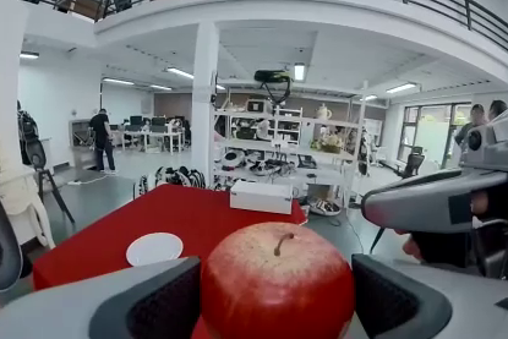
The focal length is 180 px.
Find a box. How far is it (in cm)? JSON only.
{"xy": [262, 196], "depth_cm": 70.6}
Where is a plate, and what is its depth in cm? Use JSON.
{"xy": [153, 250], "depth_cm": 42.9}
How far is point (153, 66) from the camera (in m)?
4.31
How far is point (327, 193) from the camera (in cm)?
274.5
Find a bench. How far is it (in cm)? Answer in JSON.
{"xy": [211, 213], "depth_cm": 67.3}
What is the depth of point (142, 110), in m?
5.54
